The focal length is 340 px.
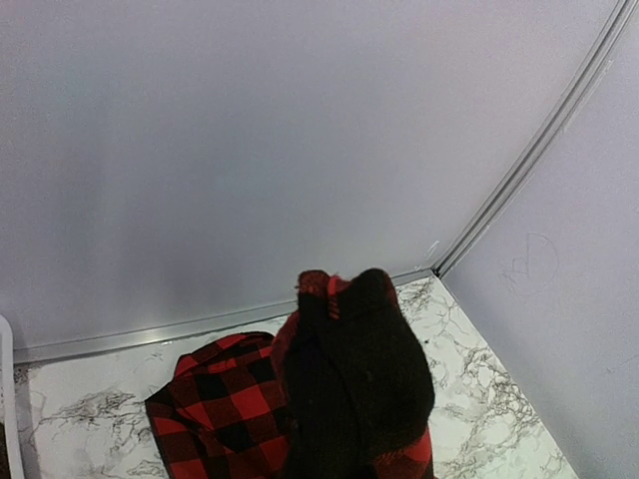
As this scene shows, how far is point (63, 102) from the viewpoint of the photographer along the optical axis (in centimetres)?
17.7

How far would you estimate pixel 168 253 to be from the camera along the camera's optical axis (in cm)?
34.7

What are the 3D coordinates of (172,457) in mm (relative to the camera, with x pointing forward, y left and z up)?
(306, 176, -242)

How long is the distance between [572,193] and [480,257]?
0.270 meters

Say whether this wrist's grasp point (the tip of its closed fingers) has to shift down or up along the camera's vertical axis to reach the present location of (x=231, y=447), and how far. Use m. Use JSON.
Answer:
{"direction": "down", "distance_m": 0.190}

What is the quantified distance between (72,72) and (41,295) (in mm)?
255

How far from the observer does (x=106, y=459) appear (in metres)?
0.279

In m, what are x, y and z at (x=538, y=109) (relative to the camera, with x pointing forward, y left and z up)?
(0.503, -0.394, 0.253)

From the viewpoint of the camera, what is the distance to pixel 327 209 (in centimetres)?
43.2

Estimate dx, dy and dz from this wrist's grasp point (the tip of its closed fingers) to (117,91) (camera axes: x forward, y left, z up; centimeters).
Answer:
(10.4, 15.4, 16.7)

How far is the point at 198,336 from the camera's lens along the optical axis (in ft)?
1.470

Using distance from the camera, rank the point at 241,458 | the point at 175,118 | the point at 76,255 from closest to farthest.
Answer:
1. the point at 175,118
2. the point at 76,255
3. the point at 241,458

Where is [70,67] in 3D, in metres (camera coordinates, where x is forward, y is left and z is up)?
(0.163, 0.176, 0.123)

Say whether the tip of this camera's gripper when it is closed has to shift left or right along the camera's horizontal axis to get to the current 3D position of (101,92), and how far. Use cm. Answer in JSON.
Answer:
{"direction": "left", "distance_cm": 16.4}

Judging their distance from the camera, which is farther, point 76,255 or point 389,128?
point 389,128

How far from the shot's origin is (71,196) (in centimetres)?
23.3

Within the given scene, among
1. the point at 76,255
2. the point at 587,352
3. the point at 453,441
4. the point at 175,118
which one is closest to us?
the point at 175,118

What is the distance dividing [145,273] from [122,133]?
0.182 metres

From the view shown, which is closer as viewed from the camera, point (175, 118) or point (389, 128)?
point (175, 118)

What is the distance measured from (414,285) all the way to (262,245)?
414 mm

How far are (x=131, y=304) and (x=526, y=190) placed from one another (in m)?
0.750

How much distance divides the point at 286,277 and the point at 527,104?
50.2 cm

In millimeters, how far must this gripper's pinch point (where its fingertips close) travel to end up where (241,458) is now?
324

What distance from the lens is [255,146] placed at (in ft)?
0.996

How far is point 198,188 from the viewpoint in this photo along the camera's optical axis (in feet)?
1.002

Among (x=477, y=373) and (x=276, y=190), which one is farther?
(x=477, y=373)

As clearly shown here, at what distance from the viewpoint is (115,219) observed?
0.909ft
